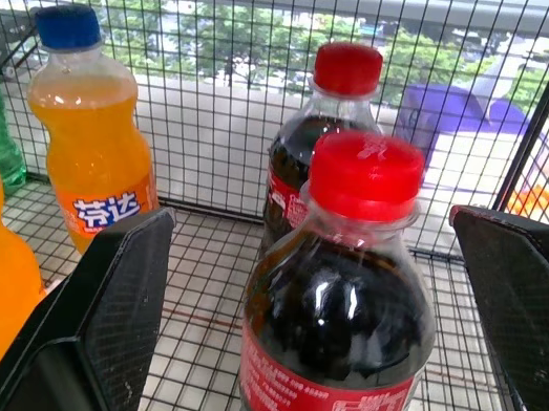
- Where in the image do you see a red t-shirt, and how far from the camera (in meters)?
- no red t-shirt in this image
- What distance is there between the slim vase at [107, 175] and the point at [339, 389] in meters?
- not in frame
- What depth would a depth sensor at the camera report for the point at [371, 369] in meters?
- 0.114 meters
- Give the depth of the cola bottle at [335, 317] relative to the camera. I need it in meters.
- 0.111 meters
